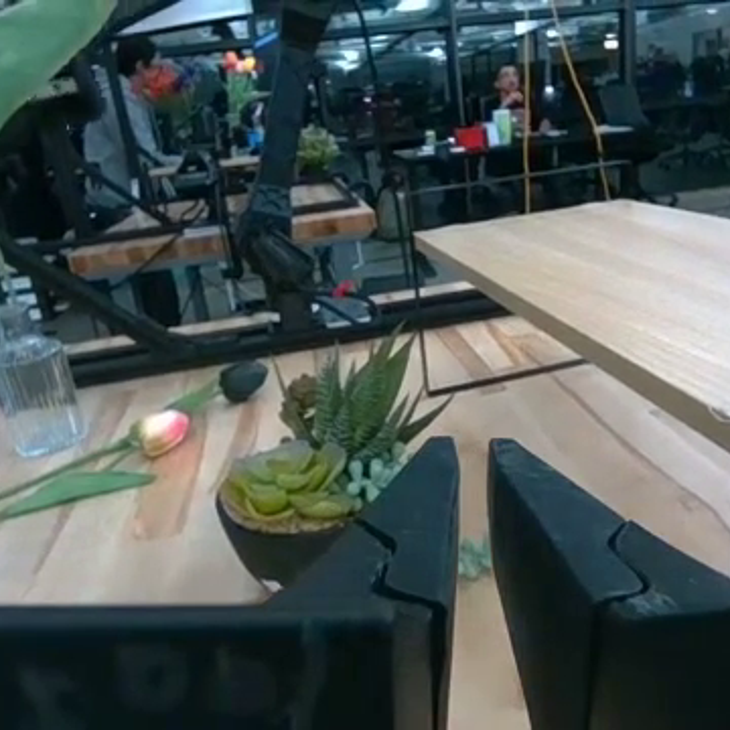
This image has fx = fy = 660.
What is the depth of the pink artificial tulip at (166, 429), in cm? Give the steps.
Real size ≈ 4.7 cm
Endpoints: (139, 443), (189, 418)
Apparent size = √((189 - 139)² + (443 - 418)²) = 56 px
Distance from the camera = focal length × real size / apparent size = 660 × 4.7 / 56 = 55.4 cm
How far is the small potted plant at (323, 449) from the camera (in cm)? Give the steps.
Real size ≈ 12.9 cm
Endpoints: (230, 541), (404, 371)
Apparent size = √((404 - 230)² + (541 - 371)²) = 243 px
Distance from the camera = focal length × real size / apparent size = 660 × 12.9 / 243 = 35.0 cm
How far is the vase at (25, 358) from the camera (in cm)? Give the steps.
Real size ≈ 13.1 cm
Endpoints: (7, 305), (56, 451)
Apparent size = √((56 - 7)² + (451 - 305)²) = 154 px
Distance from the camera = focal length × real size / apparent size = 660 × 13.1 / 154 = 56.1 cm
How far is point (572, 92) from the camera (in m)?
3.724
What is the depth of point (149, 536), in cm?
43.6
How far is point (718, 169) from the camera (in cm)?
379.1
